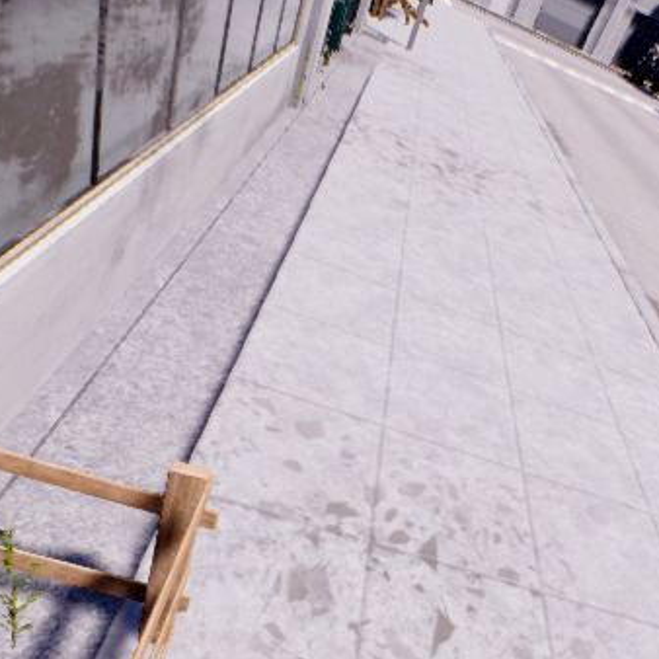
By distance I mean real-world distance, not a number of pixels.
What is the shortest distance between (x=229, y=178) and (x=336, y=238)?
1678 millimetres

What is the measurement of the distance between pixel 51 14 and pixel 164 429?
239 centimetres

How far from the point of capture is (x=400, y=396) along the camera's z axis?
5376mm

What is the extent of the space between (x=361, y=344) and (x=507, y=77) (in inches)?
930

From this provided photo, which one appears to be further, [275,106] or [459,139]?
[459,139]

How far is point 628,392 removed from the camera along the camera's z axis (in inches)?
268

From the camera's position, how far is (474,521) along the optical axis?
14.1 ft

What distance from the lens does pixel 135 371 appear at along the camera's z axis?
4872 mm

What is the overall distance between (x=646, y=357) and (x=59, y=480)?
741cm

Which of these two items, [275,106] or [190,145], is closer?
[190,145]

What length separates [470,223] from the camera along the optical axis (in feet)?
32.5

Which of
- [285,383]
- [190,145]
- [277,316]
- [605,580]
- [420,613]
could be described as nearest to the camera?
[420,613]

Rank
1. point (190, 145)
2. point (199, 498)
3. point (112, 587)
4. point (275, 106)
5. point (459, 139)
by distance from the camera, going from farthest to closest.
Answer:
point (459, 139) → point (275, 106) → point (190, 145) → point (112, 587) → point (199, 498)

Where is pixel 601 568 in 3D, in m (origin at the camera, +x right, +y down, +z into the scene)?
(2.04, 1.78, 4.25)

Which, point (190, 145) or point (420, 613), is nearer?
point (420, 613)

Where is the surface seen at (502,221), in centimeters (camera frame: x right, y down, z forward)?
(288, -169, 1054)

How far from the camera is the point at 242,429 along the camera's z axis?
14.6 ft

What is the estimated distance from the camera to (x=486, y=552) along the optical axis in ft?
13.3

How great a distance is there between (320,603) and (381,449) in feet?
5.05

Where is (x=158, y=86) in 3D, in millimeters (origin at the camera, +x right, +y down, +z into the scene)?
(-1286, -1806, 5478)

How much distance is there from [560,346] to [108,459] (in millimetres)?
5292

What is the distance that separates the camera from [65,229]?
415 centimetres

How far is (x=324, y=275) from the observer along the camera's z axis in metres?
6.85
